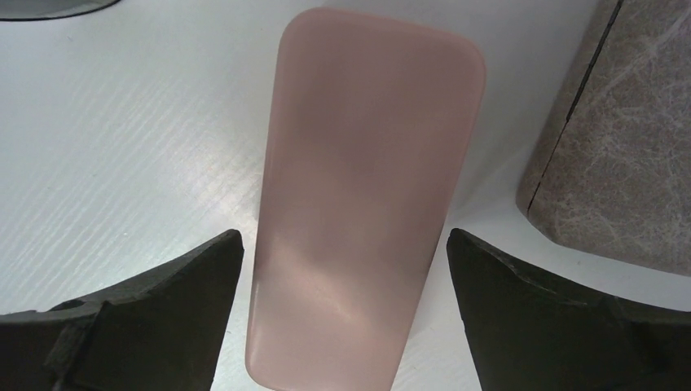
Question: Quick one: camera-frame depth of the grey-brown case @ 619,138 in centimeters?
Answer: 10.9

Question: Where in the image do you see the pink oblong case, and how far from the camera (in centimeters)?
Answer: 367,186, 12.3 cm

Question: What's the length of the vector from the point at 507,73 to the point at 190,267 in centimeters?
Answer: 13.1

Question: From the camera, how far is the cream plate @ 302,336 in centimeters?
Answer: cream plate not found

